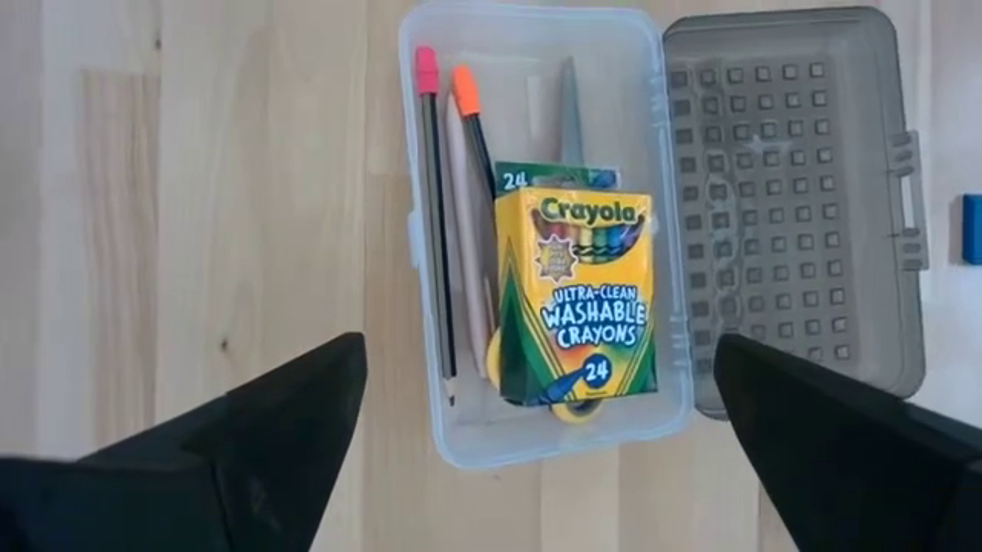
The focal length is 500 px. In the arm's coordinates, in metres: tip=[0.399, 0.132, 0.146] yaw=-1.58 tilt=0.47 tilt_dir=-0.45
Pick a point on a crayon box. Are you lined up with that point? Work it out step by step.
Crayon box: pixel (573, 292)
Spot straight below the gripper: (459, 332)
Offset right in the image ≈ 0.045 m
Offset up in the image ≈ 0.019 m
Image right, in the arm's axes = (cos(yaw), sin(yaw)) = (cos(-1.58), sin(-1.58)) = (-0.009, -1.000)
Image up, in the arm's axes = (-sin(yaw), cos(yaw)) = (1.000, -0.009)
Move = offset right × image right + offset up × image up = 0.045 × (-0.009, -1.000) + 0.019 × (1.000, -0.009) = (0.019, -0.045) m
New position = tip + move = (0.399, 0.132) + (0.019, -0.045) = (0.418, 0.087) m
Distance to move = √(0.019² + (-0.045)²) = 0.049 m
Lined up (within 0.02 m)? 0.049 ≥ 0.02, so no
